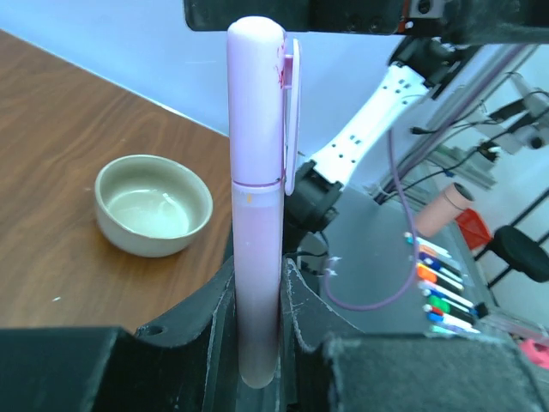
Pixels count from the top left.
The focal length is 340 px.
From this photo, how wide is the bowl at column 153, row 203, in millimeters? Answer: 140 mm
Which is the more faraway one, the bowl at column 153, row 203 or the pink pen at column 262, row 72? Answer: the bowl
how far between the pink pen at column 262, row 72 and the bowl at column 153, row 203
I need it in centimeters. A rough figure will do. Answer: 44 cm
